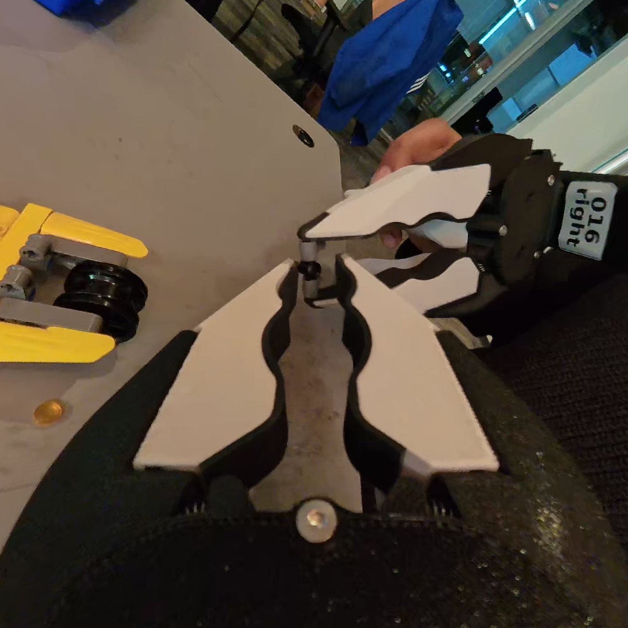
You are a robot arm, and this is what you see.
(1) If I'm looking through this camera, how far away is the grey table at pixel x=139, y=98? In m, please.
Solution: 0.247 meters
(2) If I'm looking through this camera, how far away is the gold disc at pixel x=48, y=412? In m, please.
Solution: 0.130 meters
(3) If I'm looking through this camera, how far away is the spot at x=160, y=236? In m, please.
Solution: 0.202 meters
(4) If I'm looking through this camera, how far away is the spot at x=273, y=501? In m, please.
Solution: 0.174 meters
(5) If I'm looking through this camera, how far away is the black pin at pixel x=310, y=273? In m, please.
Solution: 0.147 meters
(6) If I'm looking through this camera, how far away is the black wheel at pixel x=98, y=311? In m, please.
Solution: 0.138 meters
